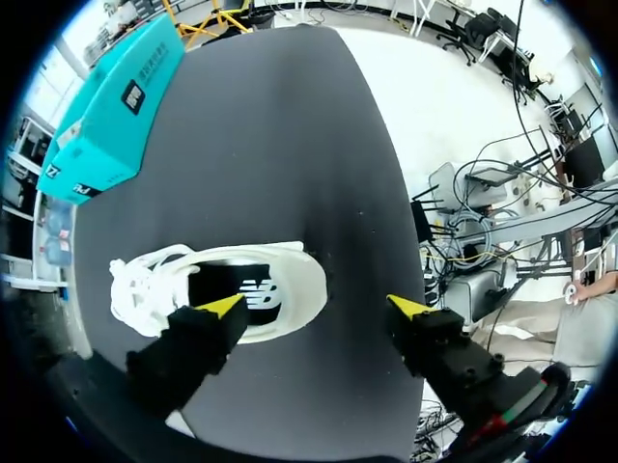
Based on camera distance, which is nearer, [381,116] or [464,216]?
[381,116]

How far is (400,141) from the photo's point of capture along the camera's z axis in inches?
43.58

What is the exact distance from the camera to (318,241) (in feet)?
0.764

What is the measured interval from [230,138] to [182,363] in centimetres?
28.1

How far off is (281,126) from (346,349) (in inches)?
11.98

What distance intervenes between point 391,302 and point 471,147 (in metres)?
1.724

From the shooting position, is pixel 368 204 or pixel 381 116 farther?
pixel 381 116

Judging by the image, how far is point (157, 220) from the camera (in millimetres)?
229

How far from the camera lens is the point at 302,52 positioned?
0.972 ft

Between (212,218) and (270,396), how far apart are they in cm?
24.9

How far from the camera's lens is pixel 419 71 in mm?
1278

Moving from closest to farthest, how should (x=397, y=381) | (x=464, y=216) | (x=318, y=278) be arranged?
(x=318, y=278)
(x=397, y=381)
(x=464, y=216)

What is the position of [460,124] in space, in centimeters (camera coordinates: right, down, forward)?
(119.2, -83.1, 118.1)

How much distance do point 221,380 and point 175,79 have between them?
22.70 inches

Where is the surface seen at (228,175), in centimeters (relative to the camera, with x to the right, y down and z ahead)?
(-11.1, -6.8, 24.4)

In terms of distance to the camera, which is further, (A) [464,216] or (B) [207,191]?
(A) [464,216]

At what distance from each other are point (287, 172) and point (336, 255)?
118mm

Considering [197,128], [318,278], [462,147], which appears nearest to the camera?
[318,278]

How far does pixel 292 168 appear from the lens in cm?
24.7

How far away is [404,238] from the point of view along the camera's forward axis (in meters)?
0.237

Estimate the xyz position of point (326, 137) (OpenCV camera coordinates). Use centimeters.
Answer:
(1.8, -12.1, 25.8)

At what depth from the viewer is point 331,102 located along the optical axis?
270mm

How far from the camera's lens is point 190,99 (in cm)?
26.8
